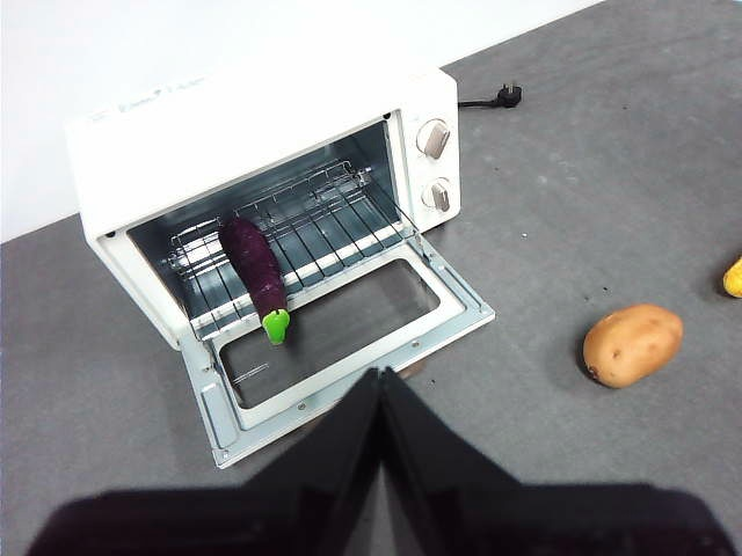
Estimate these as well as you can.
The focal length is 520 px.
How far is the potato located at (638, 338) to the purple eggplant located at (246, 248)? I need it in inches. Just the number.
14.8
